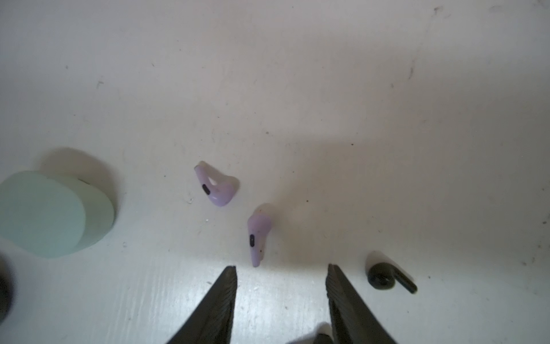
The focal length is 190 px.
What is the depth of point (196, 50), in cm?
14.6
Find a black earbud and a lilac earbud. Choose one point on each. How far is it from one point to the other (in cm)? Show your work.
Black earbud: at (382, 275), depth ~ 12.3 cm
Lilac earbud: at (220, 192), depth ~ 12.5 cm
Offset across the image ~ 11.5 cm
Depth offset = 12.5 - 12.3 = 0.2 cm
Straight-line distance = sqrt(offset across the image**2 + depth offset**2) = sqrt(11.5**2 + 0.2**2) = 11.5 cm
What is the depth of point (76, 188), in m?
0.118
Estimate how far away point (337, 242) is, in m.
0.134
